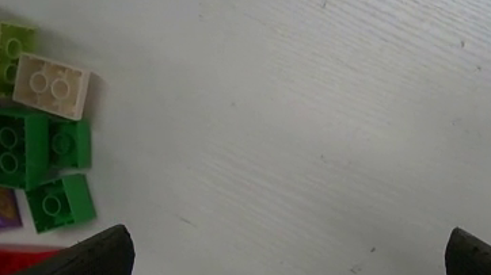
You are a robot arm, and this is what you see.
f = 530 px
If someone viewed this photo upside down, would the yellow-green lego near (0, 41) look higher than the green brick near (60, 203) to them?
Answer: no
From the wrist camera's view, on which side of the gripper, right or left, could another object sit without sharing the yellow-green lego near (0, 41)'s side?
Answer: right
